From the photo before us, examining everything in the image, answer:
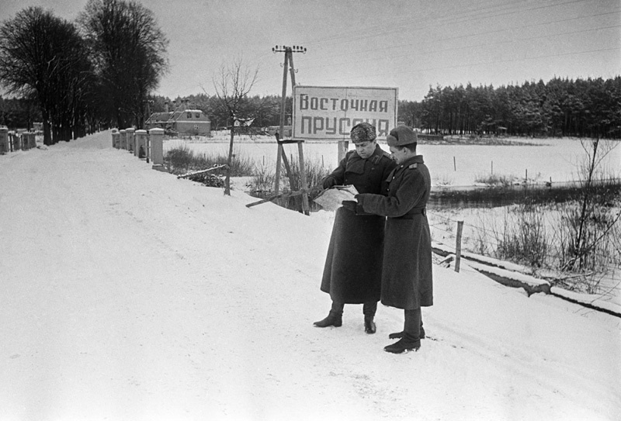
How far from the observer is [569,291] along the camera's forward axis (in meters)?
6.69

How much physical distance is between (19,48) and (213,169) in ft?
39.0

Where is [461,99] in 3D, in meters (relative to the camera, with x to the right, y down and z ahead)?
(19.65, -14.45, 71.50)

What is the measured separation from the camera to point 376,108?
1008 cm

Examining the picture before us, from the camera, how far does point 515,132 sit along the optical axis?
61031 millimetres

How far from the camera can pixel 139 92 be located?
94.4ft

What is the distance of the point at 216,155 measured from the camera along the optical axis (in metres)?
26.3

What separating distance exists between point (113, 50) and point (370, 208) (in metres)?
24.5

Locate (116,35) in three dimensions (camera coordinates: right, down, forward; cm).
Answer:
(-860, -779, 2438)

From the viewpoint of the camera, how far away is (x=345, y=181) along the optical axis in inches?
174

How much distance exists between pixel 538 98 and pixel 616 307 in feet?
157

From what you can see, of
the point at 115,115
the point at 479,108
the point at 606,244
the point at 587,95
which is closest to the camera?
the point at 606,244

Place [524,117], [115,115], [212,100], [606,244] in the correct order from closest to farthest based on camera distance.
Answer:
1. [606,244]
2. [212,100]
3. [115,115]
4. [524,117]

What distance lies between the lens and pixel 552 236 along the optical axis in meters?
12.2

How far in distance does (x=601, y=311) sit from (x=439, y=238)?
6.22 metres

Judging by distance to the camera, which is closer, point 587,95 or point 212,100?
point 212,100

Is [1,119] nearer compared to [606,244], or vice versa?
[606,244]

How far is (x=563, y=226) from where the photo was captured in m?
11.6

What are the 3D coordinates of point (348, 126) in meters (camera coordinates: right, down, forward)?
(0.70, -1.56, 10.24)

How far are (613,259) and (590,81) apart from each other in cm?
1448

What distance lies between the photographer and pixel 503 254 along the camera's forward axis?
10.1 metres

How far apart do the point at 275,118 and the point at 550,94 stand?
108 feet

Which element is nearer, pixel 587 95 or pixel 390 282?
pixel 390 282
